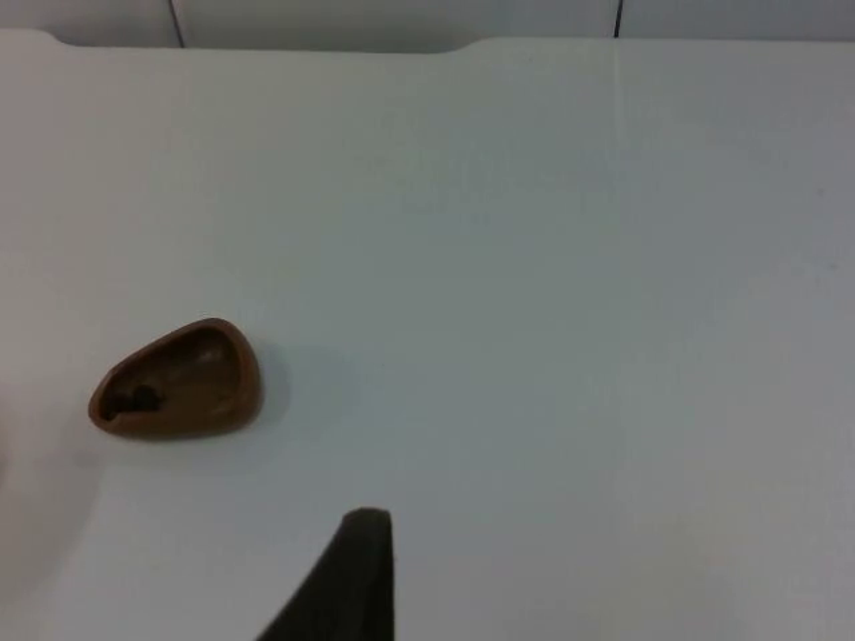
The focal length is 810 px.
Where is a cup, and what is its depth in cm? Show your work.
Position in the image: (178, 381)
Edge pixels: (89, 418), (258, 362)
Size in the image = sqrt((258 - 89)^2 + (418 - 362)^2) = 178 px
Actual size ≈ 9.5 cm
Depth = focal length * actual size / size in the image = 810 * 9.5 / 178 = 43.2 cm
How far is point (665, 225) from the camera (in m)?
0.560
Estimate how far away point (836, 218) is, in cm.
55.7
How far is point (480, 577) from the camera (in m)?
0.401
